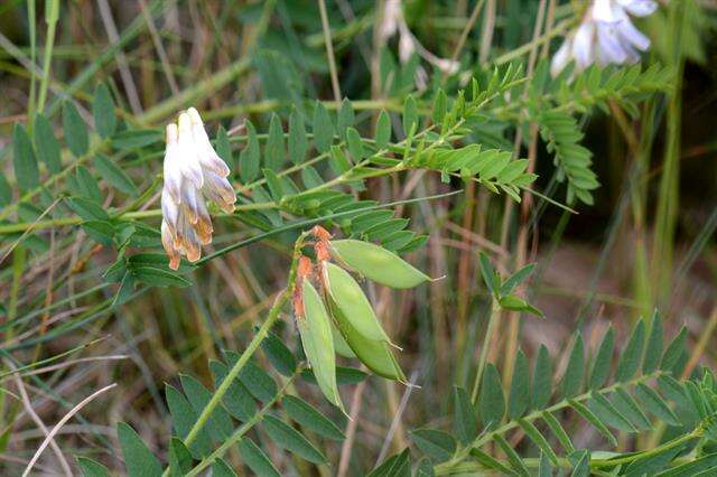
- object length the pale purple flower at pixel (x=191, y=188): 0.028m.
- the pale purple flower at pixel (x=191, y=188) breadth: 0.012m.
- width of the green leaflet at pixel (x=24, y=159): 0.005m.
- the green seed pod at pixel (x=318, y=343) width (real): 0.005m.
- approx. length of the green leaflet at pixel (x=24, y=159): 0.015m.
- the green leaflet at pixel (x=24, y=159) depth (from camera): 0.366m.
